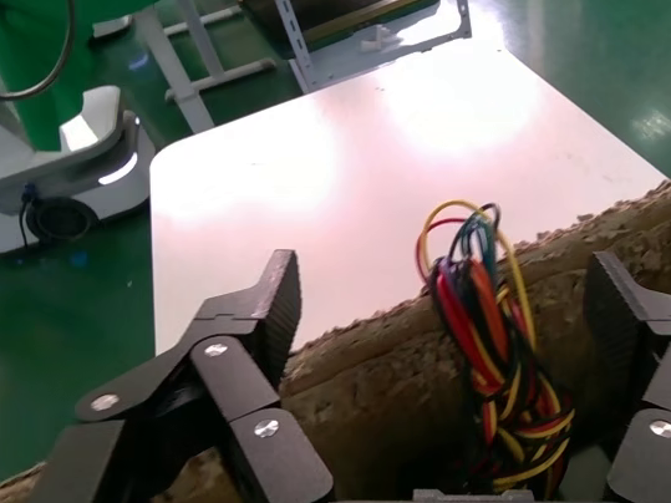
pixel of the white counter = (372, 177)
